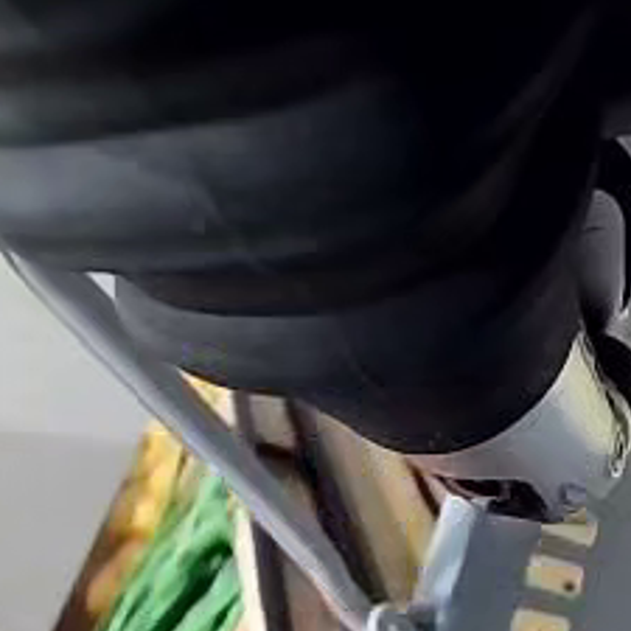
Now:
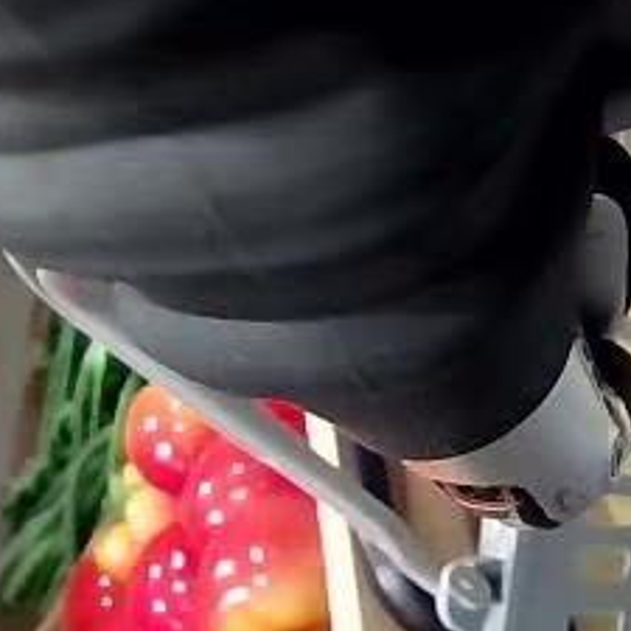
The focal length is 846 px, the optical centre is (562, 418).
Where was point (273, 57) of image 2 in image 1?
on the gripper
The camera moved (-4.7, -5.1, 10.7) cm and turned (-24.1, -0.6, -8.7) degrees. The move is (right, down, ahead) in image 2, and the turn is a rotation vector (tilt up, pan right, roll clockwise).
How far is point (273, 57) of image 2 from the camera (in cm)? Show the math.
Match in image 1: it moves with the camera, so can't triangulate
Depth by eye ≈ 4.7 cm
